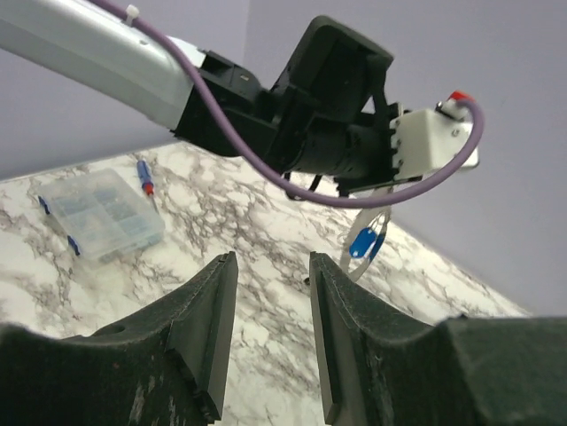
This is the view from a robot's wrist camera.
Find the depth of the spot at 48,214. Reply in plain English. The distance between the lens and the spot at 48,214 is 57.8 centimetres.
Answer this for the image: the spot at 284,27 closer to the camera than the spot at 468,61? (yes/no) No
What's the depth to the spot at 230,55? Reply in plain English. The spot at 230,55 is at a depth of 93.5 centimetres.
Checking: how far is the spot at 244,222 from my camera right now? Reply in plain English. Along the camera's viewing axis, the spot at 244,222 is 70.1 centimetres out.
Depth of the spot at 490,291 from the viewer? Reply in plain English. The z-distance from the camera to the spot at 490,291 is 69.3 centimetres.
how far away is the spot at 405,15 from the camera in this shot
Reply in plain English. In this image, the depth of the spot at 405,15 is roughly 64.8 centimetres.
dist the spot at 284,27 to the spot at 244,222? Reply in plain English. The 3D distance between the spot at 284,27 and the spot at 244,222 comes to 49.9 centimetres.
